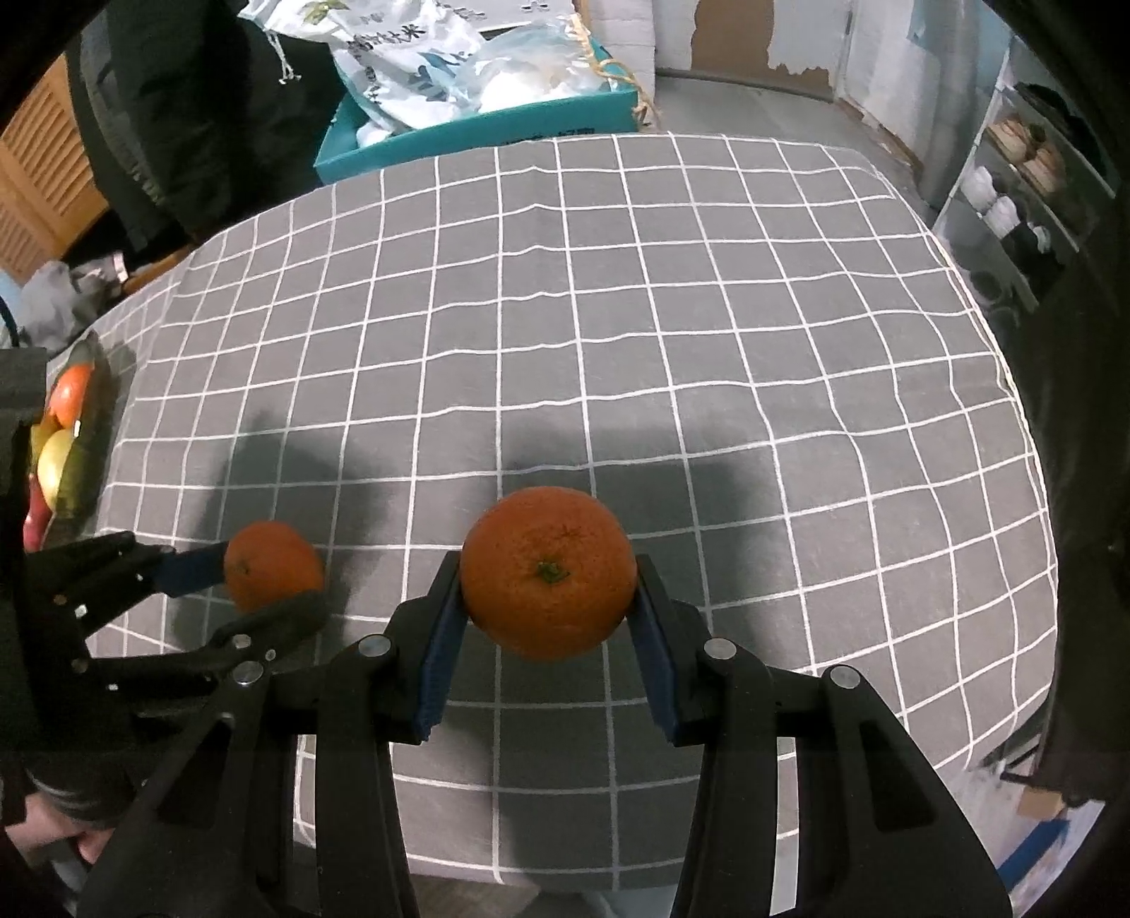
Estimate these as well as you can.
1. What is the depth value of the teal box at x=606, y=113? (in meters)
It's roughly 0.337 m from the lens.
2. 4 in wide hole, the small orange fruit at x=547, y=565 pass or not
yes
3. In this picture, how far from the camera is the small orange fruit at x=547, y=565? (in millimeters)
90 mm or so.
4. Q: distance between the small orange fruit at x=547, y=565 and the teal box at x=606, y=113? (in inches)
Somewhere around 17.7 in.
